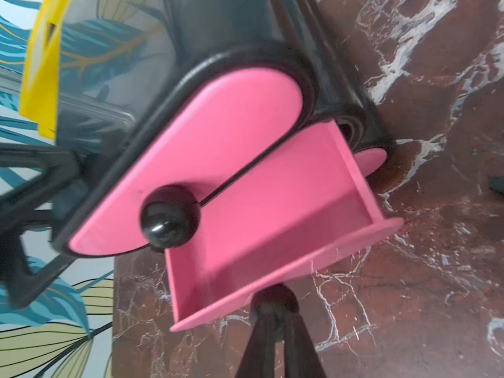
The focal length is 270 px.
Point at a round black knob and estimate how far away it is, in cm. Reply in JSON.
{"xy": [170, 216], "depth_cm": 13.2}
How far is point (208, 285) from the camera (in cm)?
20.5
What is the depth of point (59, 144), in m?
0.178
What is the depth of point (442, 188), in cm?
20.0
